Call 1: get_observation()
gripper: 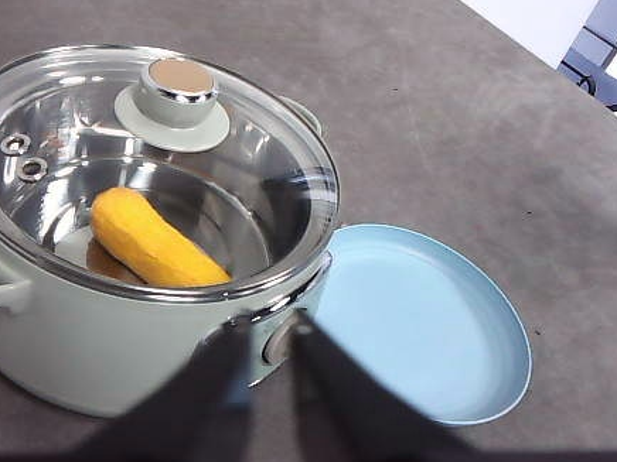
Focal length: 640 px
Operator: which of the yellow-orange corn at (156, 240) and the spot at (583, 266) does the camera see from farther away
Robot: spot at (583, 266)
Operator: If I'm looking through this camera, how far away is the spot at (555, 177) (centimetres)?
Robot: 81.3
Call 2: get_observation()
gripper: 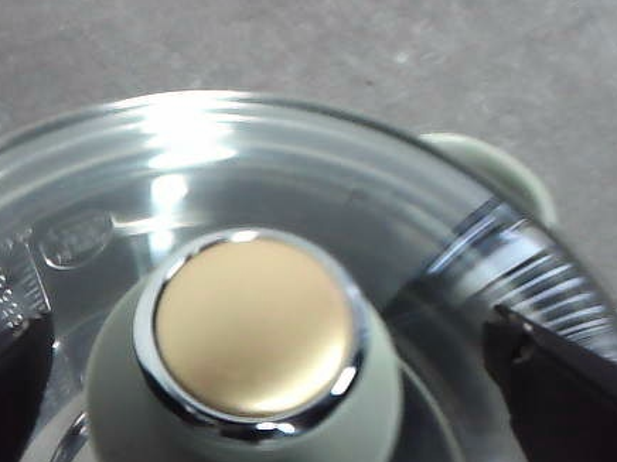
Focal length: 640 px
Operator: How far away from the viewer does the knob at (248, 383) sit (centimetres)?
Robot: 12.3
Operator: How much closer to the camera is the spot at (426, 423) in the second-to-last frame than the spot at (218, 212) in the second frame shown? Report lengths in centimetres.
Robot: 14.6
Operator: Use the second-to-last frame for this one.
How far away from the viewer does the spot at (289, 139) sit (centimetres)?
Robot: 47.9
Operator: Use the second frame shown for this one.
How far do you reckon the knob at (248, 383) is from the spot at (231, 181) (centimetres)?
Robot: 12.1
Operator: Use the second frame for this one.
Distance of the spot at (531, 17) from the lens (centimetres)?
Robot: 52.6
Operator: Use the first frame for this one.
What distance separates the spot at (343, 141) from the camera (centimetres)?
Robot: 73.1
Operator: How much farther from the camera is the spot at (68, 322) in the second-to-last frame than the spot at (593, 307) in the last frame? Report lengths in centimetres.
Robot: 12.3
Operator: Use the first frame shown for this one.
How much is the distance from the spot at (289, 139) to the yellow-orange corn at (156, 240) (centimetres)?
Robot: 13.3
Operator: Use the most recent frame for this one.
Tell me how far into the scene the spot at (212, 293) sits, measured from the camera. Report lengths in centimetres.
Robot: 13.4
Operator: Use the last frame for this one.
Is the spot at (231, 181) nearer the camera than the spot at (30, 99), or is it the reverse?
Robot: spot at (231, 181)
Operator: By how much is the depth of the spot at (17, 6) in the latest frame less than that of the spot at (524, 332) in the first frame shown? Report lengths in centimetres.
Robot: 9.6
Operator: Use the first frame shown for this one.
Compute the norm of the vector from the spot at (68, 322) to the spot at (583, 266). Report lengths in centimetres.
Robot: 54.9
